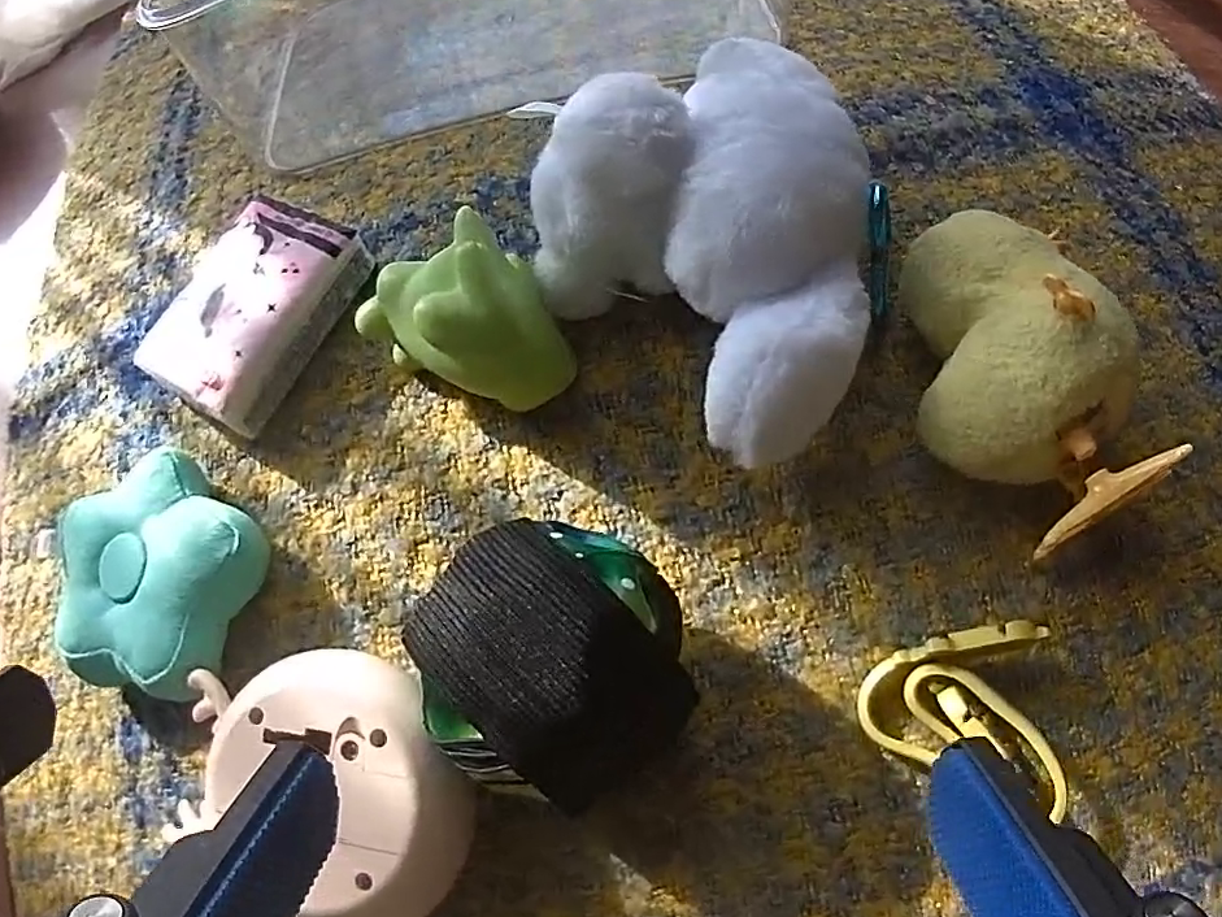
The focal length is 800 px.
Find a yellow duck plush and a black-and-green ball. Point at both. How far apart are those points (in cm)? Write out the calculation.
Yellow duck plush: pixel (1023, 357), depth ≈ 16.8 cm
Black-and-green ball: pixel (549, 669), depth ≈ 14.9 cm
Difference across the image ≈ 12.7 cm
Depth difference = 16.8 - 14.9 = 1.9 cm
Straight-line distance = √(difference across the image² + depth difference²) = √(12.7² + 1.9²) = 12.8 cm
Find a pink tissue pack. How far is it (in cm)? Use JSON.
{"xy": [257, 318], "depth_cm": 21.9}
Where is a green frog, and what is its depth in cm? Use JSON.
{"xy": [478, 325], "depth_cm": 19.2}
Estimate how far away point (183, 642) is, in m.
0.191
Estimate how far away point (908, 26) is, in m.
0.252
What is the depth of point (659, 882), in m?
0.178
